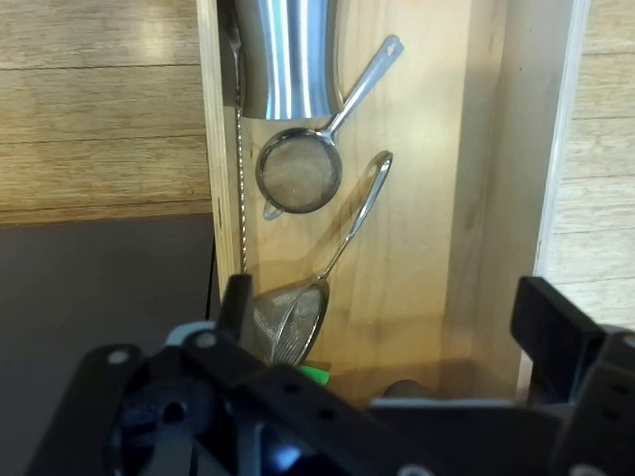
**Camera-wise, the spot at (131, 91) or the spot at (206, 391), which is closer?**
The spot at (206, 391).

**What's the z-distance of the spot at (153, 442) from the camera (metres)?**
0.11 metres.

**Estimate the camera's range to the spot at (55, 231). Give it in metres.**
0.88 metres.

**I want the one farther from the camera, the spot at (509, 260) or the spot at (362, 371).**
The spot at (362, 371).

